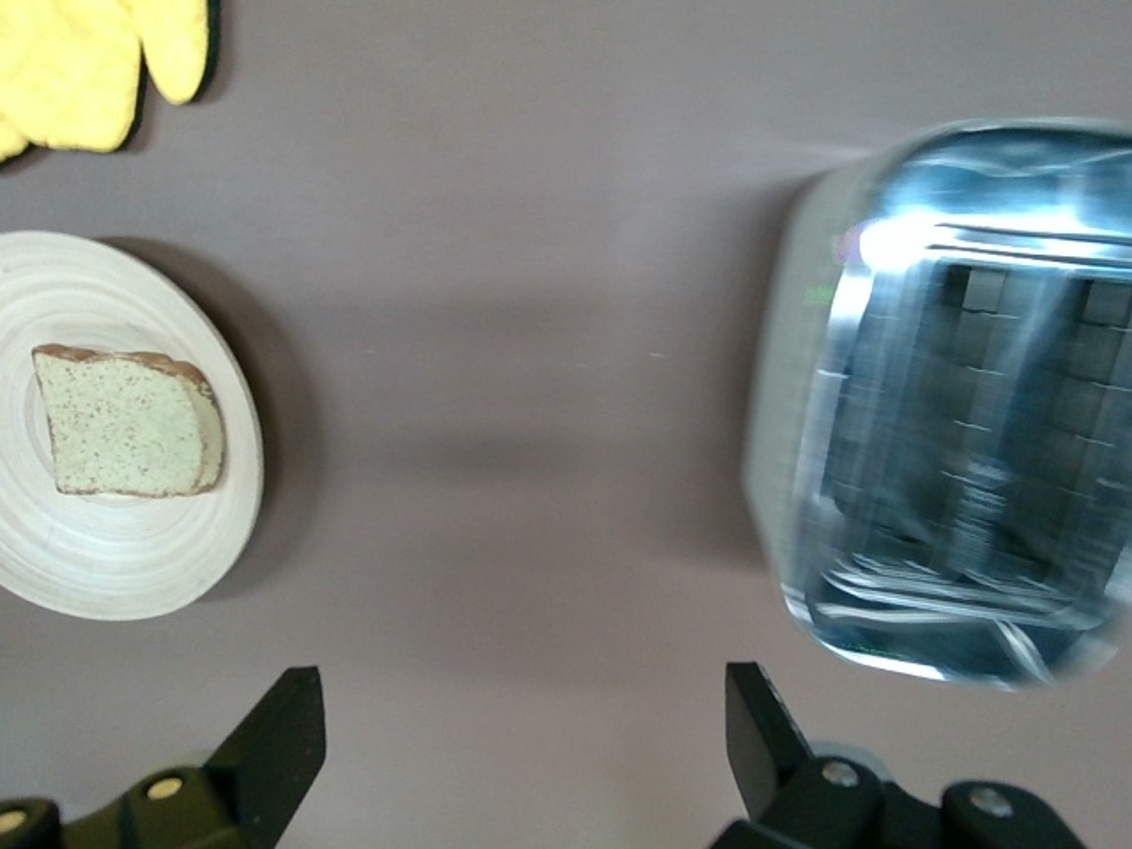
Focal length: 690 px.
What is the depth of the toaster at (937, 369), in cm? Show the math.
Actual span ≈ 24.6 cm
Edges: (937, 128), (937, 680)
Span in pixels = 680 - 128 = 552 px
Distance = focal length * actual span / span in pixels = 690 * 24.6 / 552 = 30.8 cm
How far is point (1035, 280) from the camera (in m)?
0.273
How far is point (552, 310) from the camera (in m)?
0.481
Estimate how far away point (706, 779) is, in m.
0.564
